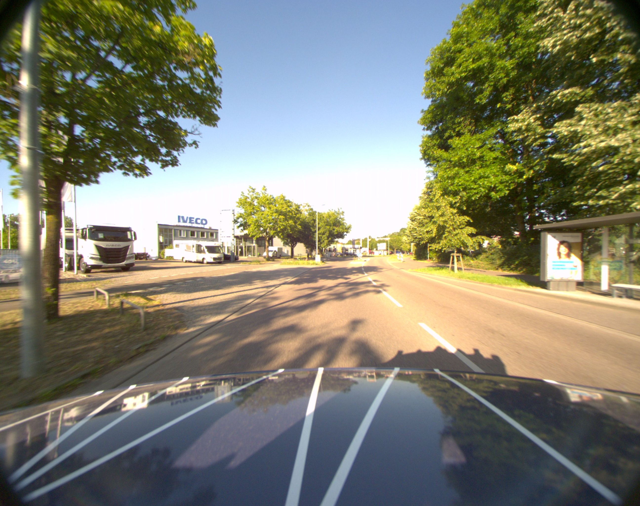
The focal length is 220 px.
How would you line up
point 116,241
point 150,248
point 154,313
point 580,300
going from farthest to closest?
point 150,248 > point 116,241 > point 580,300 > point 154,313

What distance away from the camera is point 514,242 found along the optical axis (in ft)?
62.8

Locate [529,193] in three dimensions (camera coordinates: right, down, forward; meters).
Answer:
(12.54, -3.70, 13.53)

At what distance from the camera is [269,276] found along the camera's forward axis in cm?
1525

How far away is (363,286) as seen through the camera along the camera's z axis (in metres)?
10.7

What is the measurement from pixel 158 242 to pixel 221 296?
36.2m

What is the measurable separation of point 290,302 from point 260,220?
22786mm

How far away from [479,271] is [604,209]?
11473 millimetres

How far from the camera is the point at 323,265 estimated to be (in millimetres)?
28129

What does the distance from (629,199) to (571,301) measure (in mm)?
3390

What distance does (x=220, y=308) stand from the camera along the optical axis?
6.92 meters

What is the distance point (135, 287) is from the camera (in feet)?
33.5

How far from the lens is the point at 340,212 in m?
62.5

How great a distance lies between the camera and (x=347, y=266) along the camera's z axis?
26.7 meters

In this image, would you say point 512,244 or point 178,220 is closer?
point 512,244

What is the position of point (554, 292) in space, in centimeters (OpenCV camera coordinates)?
(857, 137, 826)

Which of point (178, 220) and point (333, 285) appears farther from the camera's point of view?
point (178, 220)

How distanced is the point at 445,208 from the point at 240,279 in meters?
13.3

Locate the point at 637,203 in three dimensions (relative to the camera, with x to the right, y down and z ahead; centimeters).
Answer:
(931, -152, 661)

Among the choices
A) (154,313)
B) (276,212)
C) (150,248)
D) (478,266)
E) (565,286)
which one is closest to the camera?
(154,313)

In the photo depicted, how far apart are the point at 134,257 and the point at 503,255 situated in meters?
27.1

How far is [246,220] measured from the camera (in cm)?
3671
